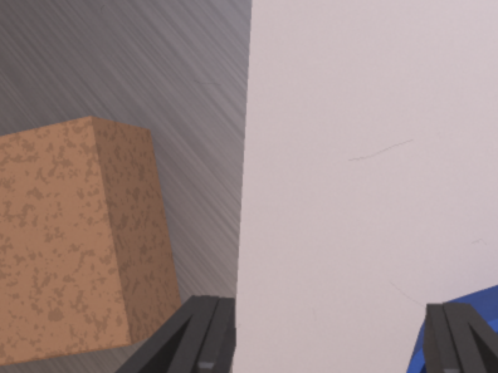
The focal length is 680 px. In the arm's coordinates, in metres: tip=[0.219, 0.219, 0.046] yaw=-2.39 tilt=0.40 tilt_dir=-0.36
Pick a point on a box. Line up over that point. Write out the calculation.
Box: pixel (49, 245)
Going straight down, the gripper lands at: (402, 255)
Gap right in the image ≈ -0.108 m
Gap up in the image ≈ 0.002 m
Image right, in the arm's axes = (cos(yaw), sin(yaw)) = (cos(-2.39), sin(-2.39)) = (-0.731, -0.683)
Image up, in the arm's axes = (-sin(yaw), cos(yaw)) = (0.683, -0.731)
Move = gap right × image right + gap up × image up = -0.108 × (-0.731, -0.683) + 0.002 × (0.683, -0.731) = (0.080, 0.072) m
New position = tip + move = (0.219, 0.219) + (0.080, 0.072) = (0.299, 0.291) m
Length of the move = √(0.080² + 0.072²) = 0.108 m
Already lined up (within 0.02 m)? 0.108 ≥ 0.02, so no
